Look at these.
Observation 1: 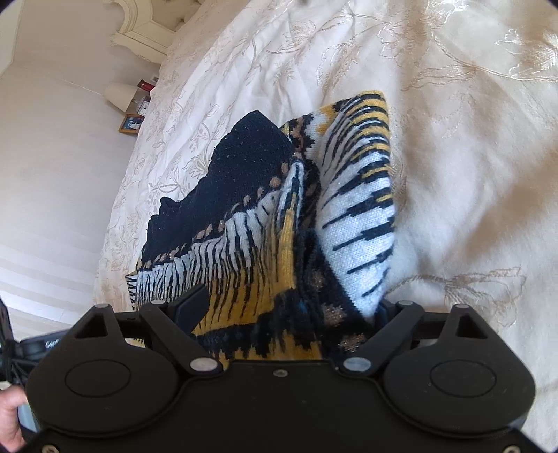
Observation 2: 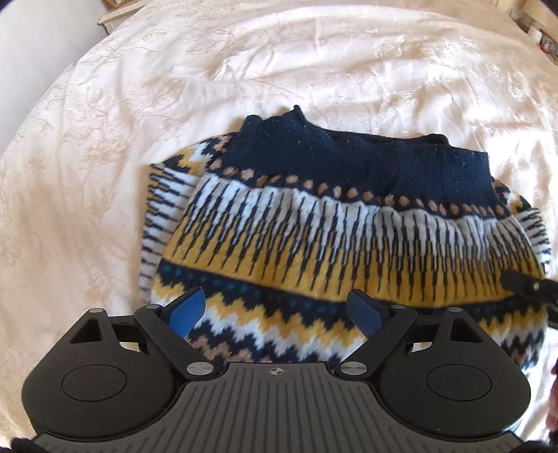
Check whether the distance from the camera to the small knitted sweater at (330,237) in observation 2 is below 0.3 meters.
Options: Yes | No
Yes
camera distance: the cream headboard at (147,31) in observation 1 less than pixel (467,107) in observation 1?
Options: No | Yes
No
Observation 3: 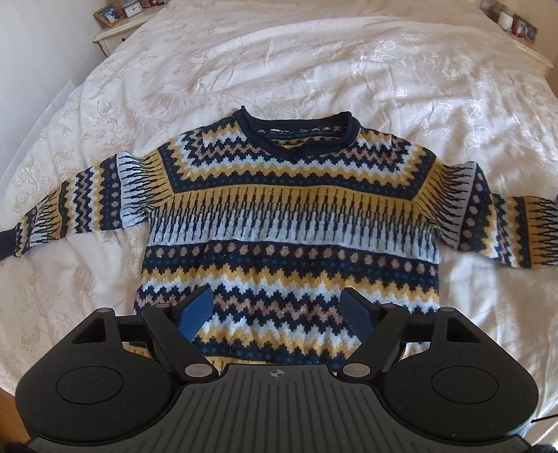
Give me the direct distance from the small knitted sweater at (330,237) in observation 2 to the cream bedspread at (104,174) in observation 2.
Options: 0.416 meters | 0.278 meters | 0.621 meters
0.278 meters
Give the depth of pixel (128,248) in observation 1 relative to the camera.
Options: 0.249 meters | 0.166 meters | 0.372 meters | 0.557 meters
0.557 meters
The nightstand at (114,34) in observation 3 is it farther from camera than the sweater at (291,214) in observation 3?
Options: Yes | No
Yes
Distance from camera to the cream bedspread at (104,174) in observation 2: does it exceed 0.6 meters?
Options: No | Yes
No
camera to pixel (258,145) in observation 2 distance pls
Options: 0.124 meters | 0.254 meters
0.254 meters
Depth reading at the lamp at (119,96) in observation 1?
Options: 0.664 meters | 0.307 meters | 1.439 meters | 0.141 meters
1.439 meters
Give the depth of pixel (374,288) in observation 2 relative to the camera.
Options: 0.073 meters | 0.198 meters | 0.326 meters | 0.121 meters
0.198 meters
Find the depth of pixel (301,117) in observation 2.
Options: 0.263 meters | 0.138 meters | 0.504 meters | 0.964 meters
0.263 meters
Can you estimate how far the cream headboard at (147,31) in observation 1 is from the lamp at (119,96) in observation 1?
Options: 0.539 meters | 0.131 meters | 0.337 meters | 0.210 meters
0.539 meters
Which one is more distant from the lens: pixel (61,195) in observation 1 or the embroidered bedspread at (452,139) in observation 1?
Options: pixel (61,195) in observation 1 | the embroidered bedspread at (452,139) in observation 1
pixel (61,195) in observation 1
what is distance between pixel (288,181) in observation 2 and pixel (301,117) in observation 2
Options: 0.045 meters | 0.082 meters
0.082 meters
